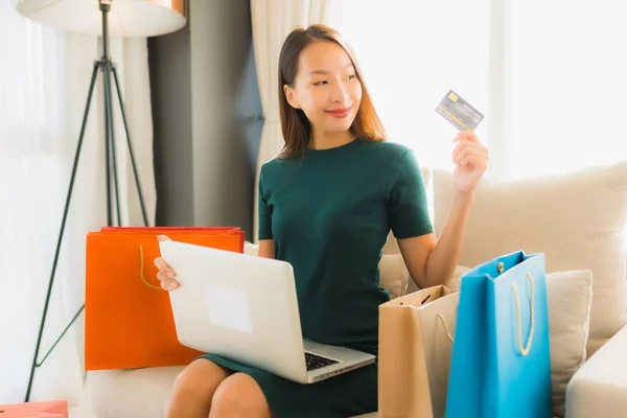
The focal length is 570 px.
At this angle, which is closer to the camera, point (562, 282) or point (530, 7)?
point (562, 282)

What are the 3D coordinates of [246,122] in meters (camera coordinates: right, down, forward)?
(-0.29, -0.37, 2.45)

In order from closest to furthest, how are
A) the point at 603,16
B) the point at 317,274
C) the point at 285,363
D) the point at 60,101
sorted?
the point at 285,363
the point at 317,274
the point at 603,16
the point at 60,101

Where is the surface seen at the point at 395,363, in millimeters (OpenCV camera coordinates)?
(129, 242, 887)

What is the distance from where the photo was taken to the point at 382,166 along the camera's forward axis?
128 centimetres

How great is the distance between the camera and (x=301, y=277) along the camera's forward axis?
129 centimetres

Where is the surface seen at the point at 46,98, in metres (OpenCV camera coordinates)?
(-1.00, -0.41, 2.11)

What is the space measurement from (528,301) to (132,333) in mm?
919

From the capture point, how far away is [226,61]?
7.84 ft

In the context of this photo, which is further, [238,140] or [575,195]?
[238,140]

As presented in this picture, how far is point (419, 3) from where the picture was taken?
2.09 m

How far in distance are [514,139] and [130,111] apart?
152 cm

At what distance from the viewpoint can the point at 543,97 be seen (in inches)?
75.0

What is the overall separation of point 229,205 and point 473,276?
1.72 metres

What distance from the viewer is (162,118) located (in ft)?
7.89

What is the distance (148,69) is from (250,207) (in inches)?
28.7

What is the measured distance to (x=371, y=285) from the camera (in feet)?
4.14

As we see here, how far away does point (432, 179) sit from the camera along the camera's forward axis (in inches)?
65.6

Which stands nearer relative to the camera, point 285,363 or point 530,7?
point 285,363

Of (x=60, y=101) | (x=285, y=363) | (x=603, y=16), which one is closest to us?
(x=285, y=363)

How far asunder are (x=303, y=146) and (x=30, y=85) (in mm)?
1222

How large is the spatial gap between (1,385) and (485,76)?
203cm

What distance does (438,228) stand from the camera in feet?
4.90
